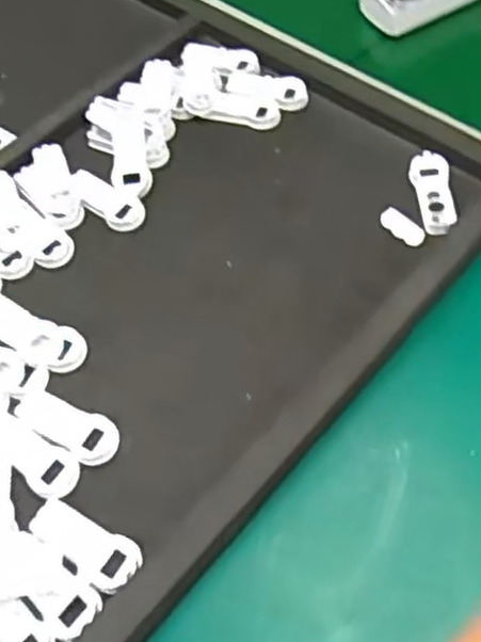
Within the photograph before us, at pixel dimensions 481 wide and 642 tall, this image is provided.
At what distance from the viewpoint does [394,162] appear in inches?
18.57

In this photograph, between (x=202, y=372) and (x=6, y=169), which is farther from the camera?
(x=6, y=169)

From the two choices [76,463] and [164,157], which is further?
[164,157]

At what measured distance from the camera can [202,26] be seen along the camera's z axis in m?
0.549

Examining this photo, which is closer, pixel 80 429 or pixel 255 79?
pixel 80 429

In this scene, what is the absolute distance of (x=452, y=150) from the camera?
462mm

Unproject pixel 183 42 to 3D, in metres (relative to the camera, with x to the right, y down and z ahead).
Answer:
(-0.041, -0.200, 0.538)

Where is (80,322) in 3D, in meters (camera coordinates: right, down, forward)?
(-0.090, 0.000, 0.443)

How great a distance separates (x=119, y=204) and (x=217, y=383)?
14.0 cm

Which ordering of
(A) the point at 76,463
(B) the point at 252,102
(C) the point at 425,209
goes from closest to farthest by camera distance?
(A) the point at 76,463, (C) the point at 425,209, (B) the point at 252,102

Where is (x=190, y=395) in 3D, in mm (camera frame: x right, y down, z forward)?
(-26, 38, 408)

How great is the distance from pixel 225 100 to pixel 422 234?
0.544 ft

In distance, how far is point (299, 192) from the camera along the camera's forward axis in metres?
0.474

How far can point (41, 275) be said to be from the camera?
467mm

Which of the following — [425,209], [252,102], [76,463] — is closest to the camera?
[76,463]

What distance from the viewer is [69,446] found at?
0.400 m

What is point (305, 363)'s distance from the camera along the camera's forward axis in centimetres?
41.5

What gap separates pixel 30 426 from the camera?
16.00 inches

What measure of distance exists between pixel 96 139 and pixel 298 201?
144mm

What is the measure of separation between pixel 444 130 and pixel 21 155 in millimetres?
272

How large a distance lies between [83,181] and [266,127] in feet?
0.407

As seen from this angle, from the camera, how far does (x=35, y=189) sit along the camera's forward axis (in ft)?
1.592

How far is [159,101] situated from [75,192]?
8.7 cm
